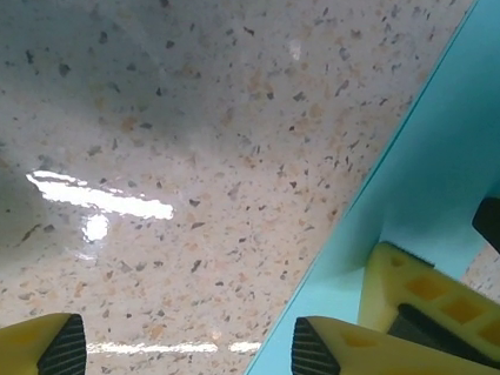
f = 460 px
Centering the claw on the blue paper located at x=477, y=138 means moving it 10 cm to the right and 1 cm up.
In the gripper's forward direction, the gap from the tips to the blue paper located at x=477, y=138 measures 8 cm.
